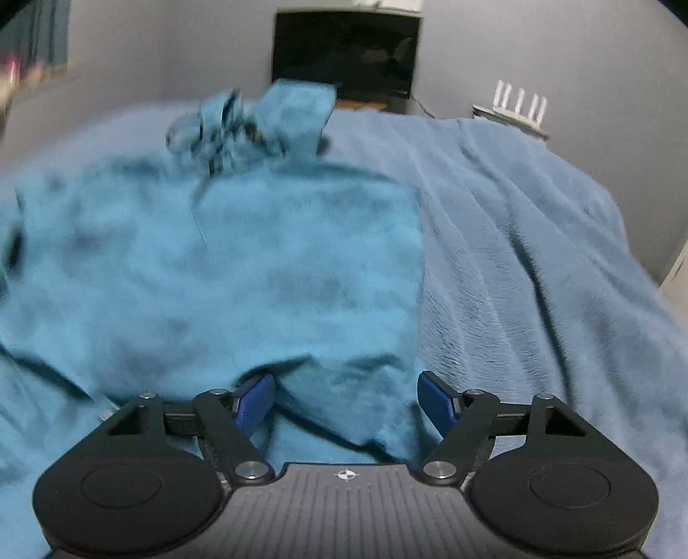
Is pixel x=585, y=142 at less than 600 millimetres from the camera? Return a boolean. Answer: false
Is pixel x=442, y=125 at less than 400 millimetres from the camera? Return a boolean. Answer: false
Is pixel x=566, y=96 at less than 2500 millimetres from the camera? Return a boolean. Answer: true
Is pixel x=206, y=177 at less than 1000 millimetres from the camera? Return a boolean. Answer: true
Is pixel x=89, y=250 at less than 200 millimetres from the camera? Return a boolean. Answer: false
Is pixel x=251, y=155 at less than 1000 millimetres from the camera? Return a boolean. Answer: true
